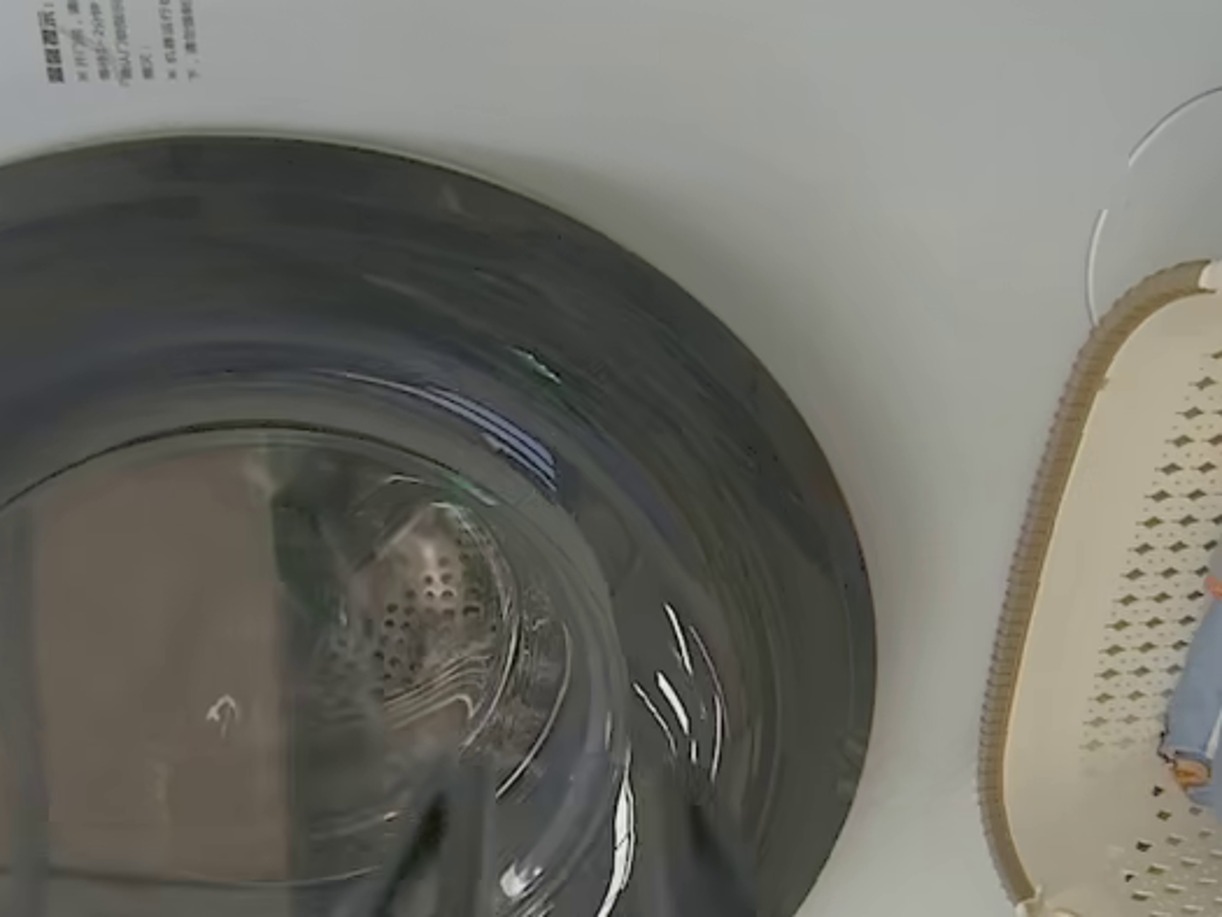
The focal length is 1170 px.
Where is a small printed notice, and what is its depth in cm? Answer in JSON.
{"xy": [115, 22], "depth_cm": 33.9}
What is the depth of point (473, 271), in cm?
35.6
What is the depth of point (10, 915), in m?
0.489
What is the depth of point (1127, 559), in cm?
48.7
